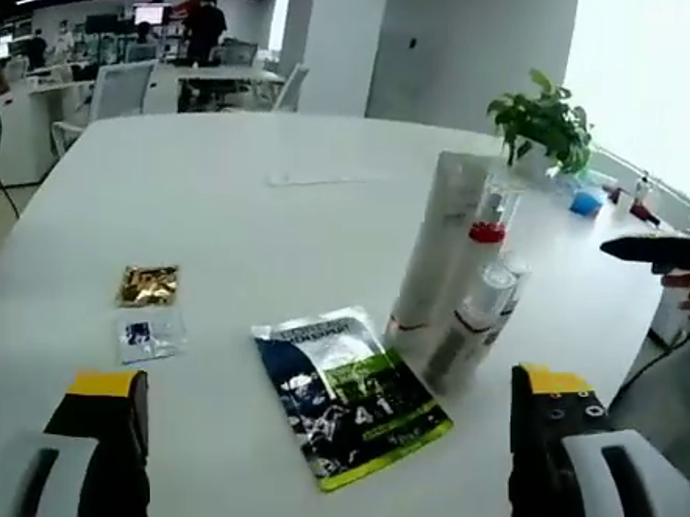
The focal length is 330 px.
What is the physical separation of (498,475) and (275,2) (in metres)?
6.768

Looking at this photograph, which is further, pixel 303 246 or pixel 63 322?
pixel 303 246

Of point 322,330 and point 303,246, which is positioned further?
point 303,246

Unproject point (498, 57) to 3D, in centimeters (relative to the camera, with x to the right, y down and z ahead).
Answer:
(138.7, -171.7, 227.4)

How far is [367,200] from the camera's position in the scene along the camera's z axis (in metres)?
0.563

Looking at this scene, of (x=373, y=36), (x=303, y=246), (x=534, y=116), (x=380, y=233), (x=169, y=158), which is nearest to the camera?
(x=303, y=246)

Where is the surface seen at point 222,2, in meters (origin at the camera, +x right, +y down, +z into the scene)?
(-2.187, -4.533, 4.291)

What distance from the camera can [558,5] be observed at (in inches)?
63.65

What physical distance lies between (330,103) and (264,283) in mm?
3004

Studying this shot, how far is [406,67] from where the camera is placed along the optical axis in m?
3.218

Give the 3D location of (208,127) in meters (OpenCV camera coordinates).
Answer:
(-0.376, -0.354, 0.799)

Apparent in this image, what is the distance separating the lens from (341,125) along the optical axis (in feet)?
3.400

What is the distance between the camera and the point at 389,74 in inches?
136.38

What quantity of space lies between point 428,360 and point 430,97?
3.389 meters

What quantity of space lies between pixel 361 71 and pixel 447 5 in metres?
1.203

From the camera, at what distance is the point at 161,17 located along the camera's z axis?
3361 mm

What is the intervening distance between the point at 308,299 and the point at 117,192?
374 millimetres

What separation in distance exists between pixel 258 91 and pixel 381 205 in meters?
2.770

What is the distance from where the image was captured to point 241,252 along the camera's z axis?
1.256ft

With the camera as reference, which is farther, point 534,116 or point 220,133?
point 534,116

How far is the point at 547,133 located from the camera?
83.1 cm

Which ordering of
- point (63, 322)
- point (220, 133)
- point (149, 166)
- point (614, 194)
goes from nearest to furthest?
point (63, 322) < point (149, 166) < point (220, 133) < point (614, 194)

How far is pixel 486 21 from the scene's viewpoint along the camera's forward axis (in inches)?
87.94
